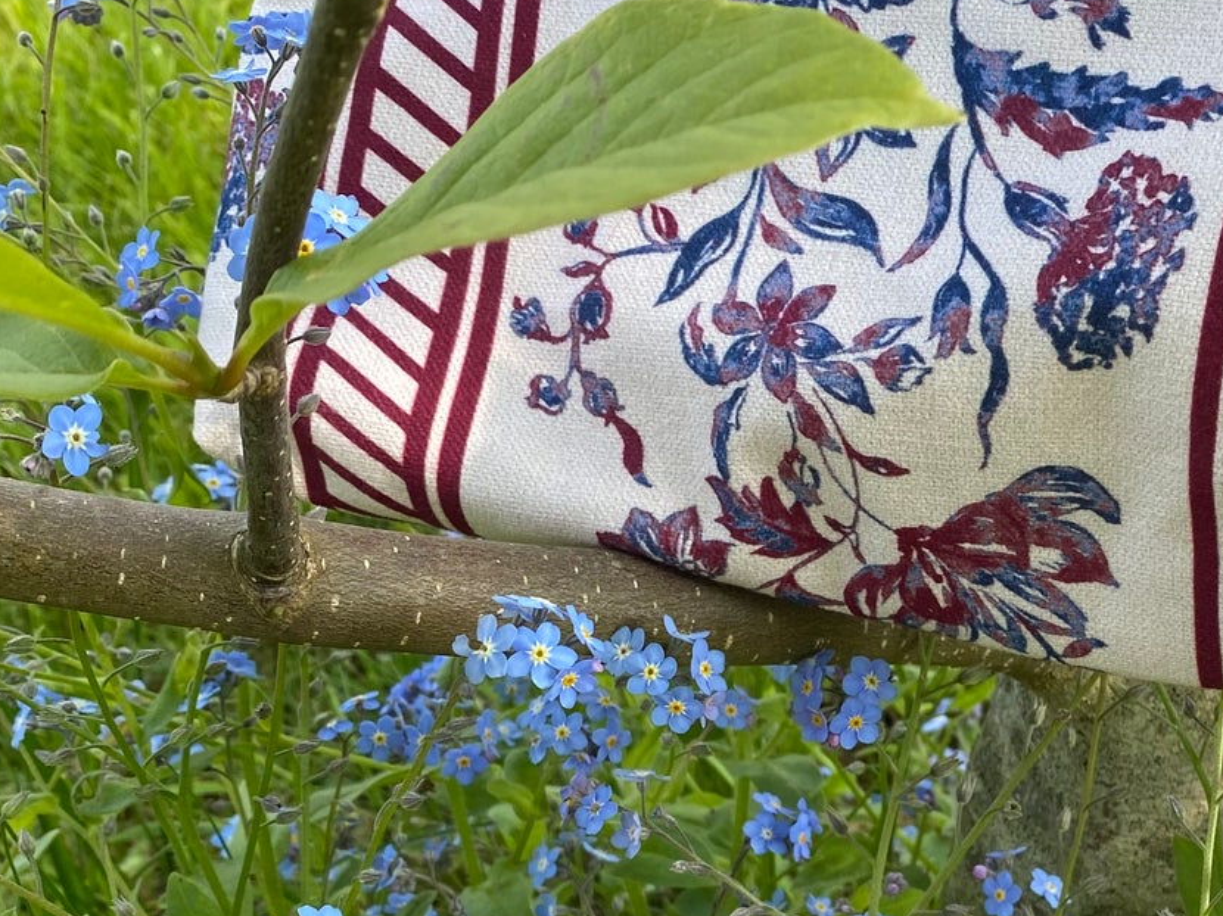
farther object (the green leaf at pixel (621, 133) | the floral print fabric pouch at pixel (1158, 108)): the floral print fabric pouch
